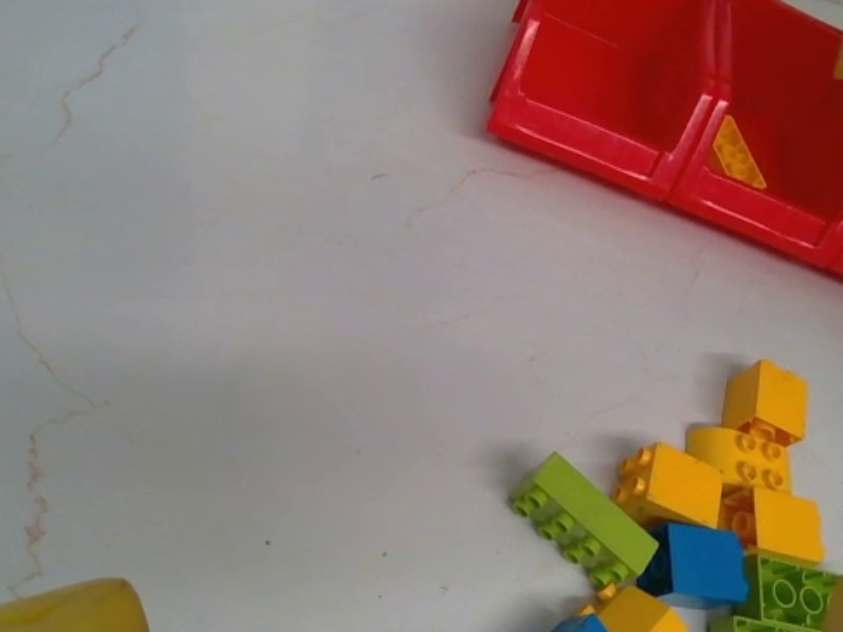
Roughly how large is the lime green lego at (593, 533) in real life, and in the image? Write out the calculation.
Physical span ≈ 6.3 cm
Edge pixels: (531, 474), (635, 574)
Apparent span = √((635 - 531)² + (574 - 474)²) = 144 px
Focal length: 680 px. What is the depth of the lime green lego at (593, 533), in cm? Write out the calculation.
Depth = focal length · physical span / apparent span = 680 · 6.3 / 144 = 29.8 cm
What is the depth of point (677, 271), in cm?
43.5
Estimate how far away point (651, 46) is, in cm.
50.5
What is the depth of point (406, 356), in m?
0.346
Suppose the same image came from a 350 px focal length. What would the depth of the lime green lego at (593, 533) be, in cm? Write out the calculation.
Depth = focal length · physical span / apparent span = 350 · 6.3 / 144 = 15.3 cm
